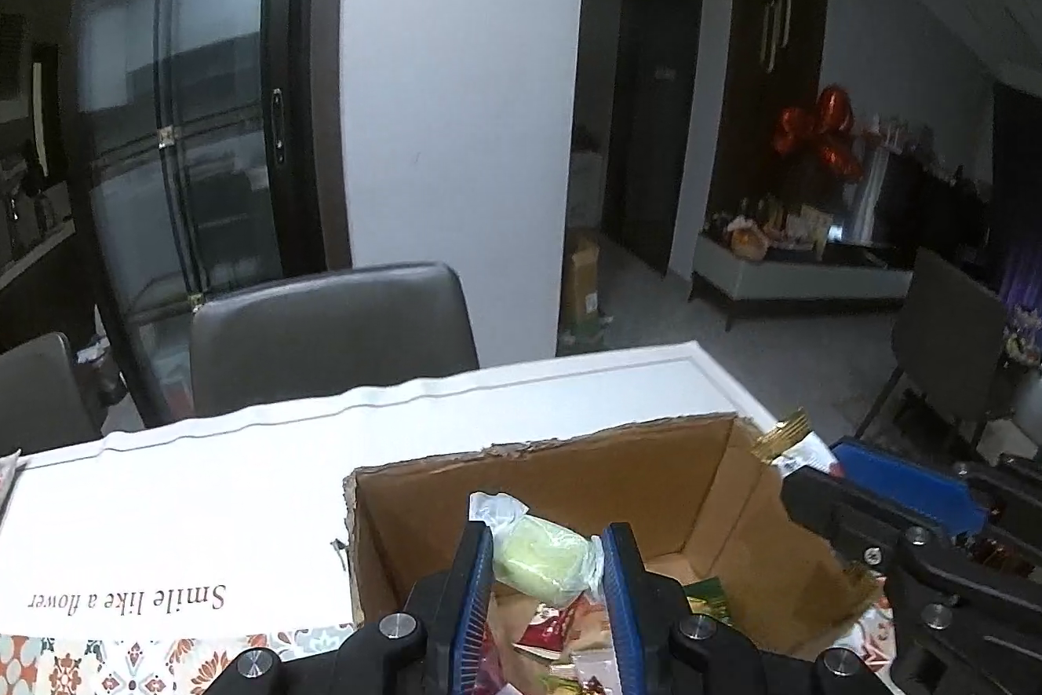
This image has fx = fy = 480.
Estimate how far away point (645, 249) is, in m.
2.959
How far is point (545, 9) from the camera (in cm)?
88.8
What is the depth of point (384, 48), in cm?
83.8
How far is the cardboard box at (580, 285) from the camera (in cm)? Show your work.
True span ≈ 30.2 cm
Edge pixels: (580, 324), (581, 232)
Span in pixels = √((581 − 580)² + (324 − 232)²) = 92 px
Distance from the camera = focal length × true span ÷ span in pixels = 480 × 30.2 ÷ 92 = 157.6 cm
